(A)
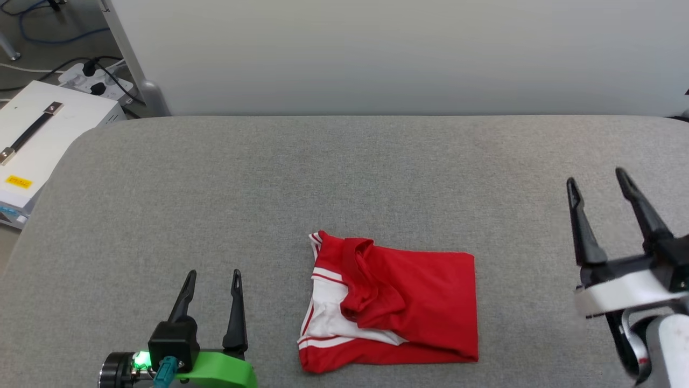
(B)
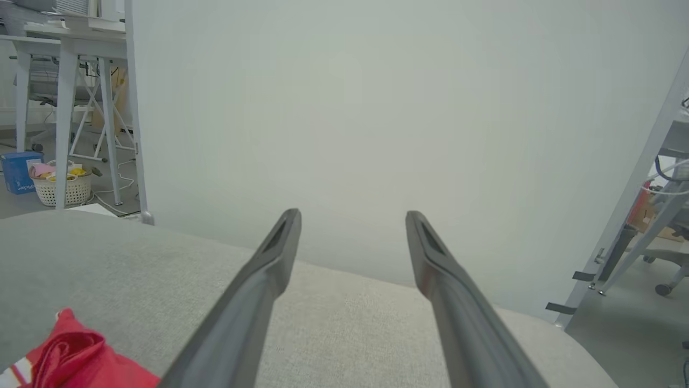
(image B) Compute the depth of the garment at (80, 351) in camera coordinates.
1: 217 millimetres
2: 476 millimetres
1
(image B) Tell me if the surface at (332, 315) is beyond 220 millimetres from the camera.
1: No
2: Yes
2
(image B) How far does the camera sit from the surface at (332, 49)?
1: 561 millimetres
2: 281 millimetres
1
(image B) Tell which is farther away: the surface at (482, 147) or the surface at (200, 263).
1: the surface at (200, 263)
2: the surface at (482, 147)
2
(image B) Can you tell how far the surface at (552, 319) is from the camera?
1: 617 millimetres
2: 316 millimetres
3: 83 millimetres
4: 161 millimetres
1
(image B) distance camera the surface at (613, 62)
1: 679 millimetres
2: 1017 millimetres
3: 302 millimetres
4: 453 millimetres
4
